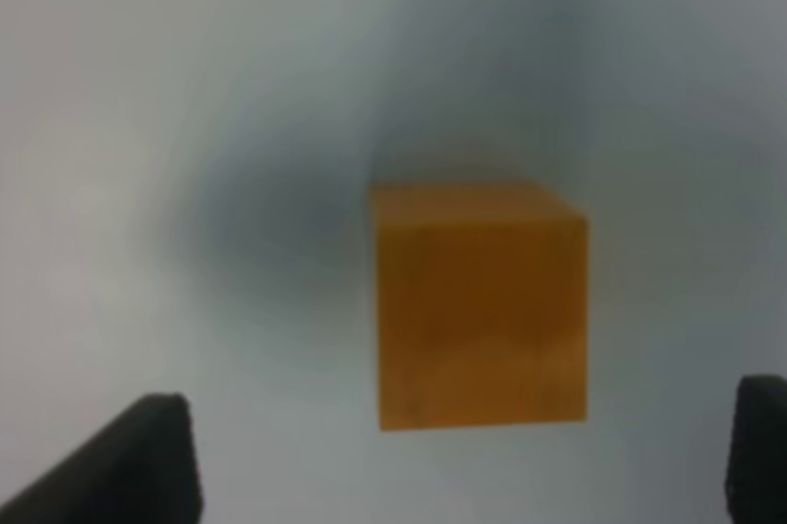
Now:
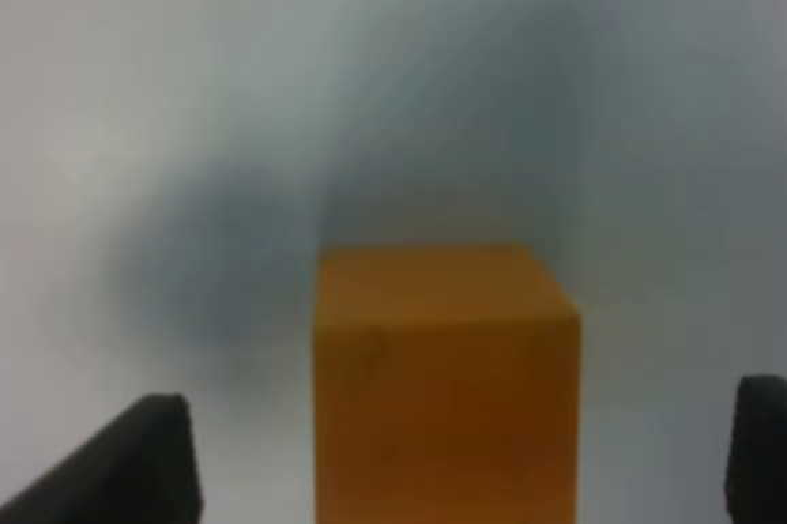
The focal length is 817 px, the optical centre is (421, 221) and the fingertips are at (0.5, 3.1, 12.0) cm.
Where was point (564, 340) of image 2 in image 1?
[574, 239]
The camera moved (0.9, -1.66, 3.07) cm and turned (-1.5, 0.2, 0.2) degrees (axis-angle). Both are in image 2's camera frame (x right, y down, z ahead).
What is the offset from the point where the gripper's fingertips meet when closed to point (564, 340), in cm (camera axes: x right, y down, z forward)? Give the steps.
Match in image 1: (574, 239)
Lens distortion: small
Corrected for the turn = (574, 239) rotated by (1.5, -0.2, -0.2) degrees = (571, 217)
Disparity in y = 217 − 340 = -123 px
Pixels from centre = 217 − 221 = -4 px
Depth = (focal length × move down − pixels from centre × move ahead) ÷ disparity = (817 × (-1.66) − (-4) × 3.07) ÷ (-123) = (-1356.22 − (-12.28)) ÷ (-123) = -1343.94 ÷ (-123) = 10.9 cm
Right of the camera = (x − centre x) × depth ÷ focal length = (564 − 421) × 10.9 ÷ 817 = 1.9 cm
Down from the camera = (y − centre y) × depth ÷ focal length = (340 − 221) × 10.9 ÷ 817 = 1.6 cm
Offset = (right, down, depth) − fingertips = (1.9, 1.6, 10.9) − (0.5, 3.1, 12.0) = (1.4, -1.5, -1.1) cm
Between the fingers? maybe
